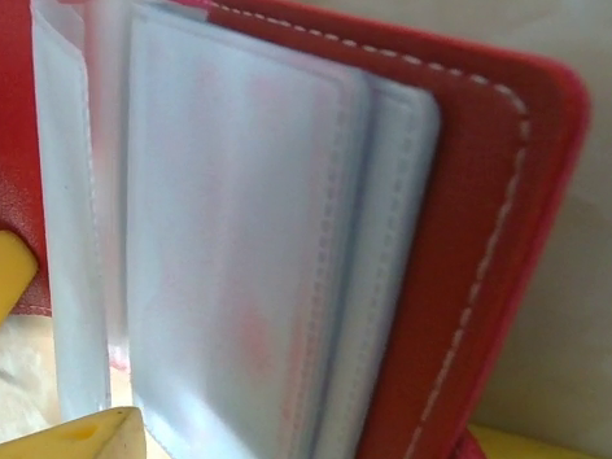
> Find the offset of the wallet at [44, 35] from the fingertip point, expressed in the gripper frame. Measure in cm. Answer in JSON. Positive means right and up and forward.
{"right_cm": -4.8, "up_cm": 6.5, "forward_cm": 4.6}
